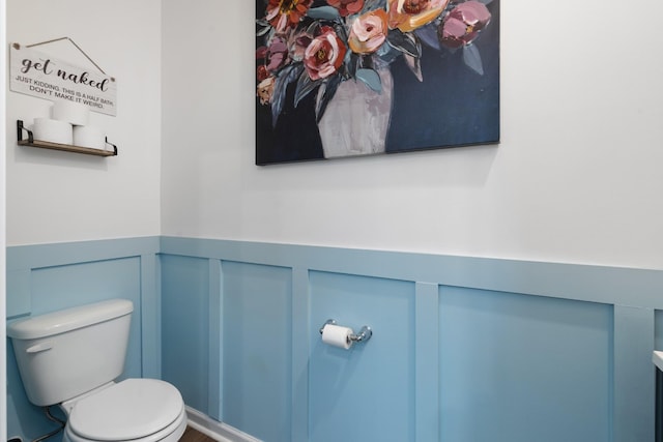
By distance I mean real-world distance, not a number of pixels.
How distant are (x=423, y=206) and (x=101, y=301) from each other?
4.79 ft

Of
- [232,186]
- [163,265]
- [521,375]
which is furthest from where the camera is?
[163,265]

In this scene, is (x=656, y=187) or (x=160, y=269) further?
(x=160, y=269)

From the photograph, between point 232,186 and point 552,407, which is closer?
point 552,407

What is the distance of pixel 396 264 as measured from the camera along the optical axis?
106 centimetres

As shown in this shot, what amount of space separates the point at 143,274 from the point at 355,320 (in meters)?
1.14

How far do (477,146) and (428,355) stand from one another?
26.3 inches

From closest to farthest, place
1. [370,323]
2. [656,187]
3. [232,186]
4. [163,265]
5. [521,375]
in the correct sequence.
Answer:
[656,187] → [521,375] → [370,323] → [232,186] → [163,265]

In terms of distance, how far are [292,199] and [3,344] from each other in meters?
0.88

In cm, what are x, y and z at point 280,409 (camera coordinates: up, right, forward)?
(-78, -21, 131)

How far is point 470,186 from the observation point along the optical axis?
96cm

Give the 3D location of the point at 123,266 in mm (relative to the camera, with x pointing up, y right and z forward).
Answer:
(-222, -1011, 1537)

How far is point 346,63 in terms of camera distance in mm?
1113

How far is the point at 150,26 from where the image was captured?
162 cm

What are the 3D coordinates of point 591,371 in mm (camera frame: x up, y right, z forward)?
(-397, 685, 834)

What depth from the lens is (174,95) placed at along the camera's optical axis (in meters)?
1.61

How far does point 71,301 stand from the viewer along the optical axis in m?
1.36

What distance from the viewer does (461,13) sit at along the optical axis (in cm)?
93

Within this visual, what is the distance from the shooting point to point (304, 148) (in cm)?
121

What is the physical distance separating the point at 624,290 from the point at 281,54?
1.33 meters

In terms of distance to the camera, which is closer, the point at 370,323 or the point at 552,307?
the point at 552,307

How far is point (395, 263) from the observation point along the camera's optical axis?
106 cm

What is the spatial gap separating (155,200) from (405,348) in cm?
143
